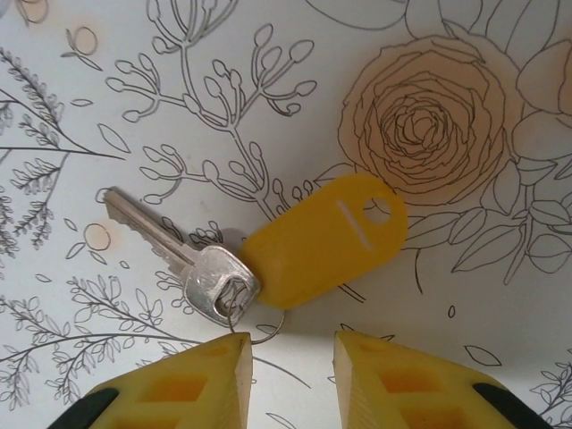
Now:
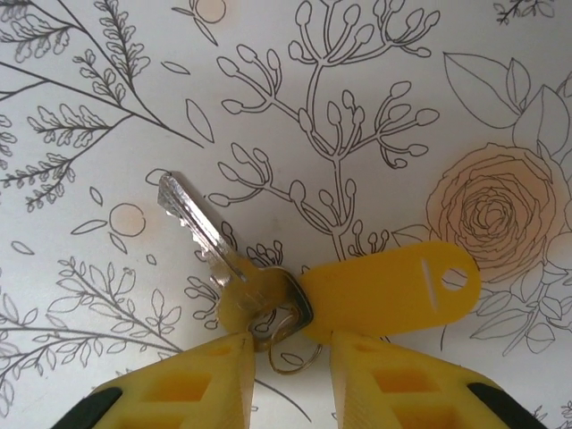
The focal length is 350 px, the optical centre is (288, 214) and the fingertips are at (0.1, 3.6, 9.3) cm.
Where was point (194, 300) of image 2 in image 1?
[167, 291]
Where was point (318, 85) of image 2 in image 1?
[189, 66]
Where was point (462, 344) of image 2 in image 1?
[445, 281]
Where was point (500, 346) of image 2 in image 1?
[497, 273]
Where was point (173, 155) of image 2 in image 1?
[107, 173]
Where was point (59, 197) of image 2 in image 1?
[49, 233]
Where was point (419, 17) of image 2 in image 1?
out of view
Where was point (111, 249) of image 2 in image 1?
[95, 264]
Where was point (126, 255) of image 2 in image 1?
[106, 265]
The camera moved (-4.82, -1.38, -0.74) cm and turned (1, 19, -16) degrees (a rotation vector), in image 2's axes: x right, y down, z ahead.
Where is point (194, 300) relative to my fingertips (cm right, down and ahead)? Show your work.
In image 1: (167, 291)
Lens distortion: small
Corrected for the turn = (167, 291) rotated by (-1, -19, 16) degrees = (-9, 252)
Parallax in x = -9 - 194 = -203 px
Pixels from centre = -9 - 288 = -297 px
Depth = (focal length * move right - pixels from centre * move ahead) / parallax = (350 * (-4.82) - (-297) * (-0.74)) / (-203) = (-1687 - 219.78) / (-203) = -1906.78 / (-203) = 9.4 cm
Right of the camera = (x - centre x) * depth / focal length = (194 - 288) * 9.4 / 350 = -2.5 cm
Down from the camera = (y - centre y) * depth / focal length = (300 - 214) * 9.4 / 350 = 2.3 cm
From the fingertips = (right, down, depth) - fingertips = (-2.5, 2.3, 9.4) - (0.1, 3.6, 9.3) = (-2.6, -1.3, 0.1) cm
If I closed now, would that point be between the fingertips? maybe
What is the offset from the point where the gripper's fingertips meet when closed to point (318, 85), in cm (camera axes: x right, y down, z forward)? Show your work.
In image 1: (189, 66)
Lens distortion: small
Corrected for the turn = (189, 66) rotated by (-1, -19, 16) degrees = (103, 11)
Parallax in x = 103 - 318 = -215 px
Pixels from centre = 103 - 288 = -185 px
Depth = (focal length * move right - pixels from centre * move ahead) / parallax = (350 * (-4.82) - (-185) * (-0.74)) / (-215) = (-1687 - 136.9) / (-215) = -1823.9 / (-215) = 8.5 cm
Right of the camera = (x - centre x) * depth / focal length = (318 - 288) * 8.5 / 350 = 0.7 cm
Down from the camera = (y - centre y) * depth / focal length = (85 - 214) * 8.5 / 350 = -3.1 cm
From the fingertips = (right, down, depth) - fingertips = (0.7, -3.1, 8.5) - (0.1, 3.6, 9.3) = (0.6, -6.7, -0.8) cm
If I closed now, would that point be between the fingertips? no
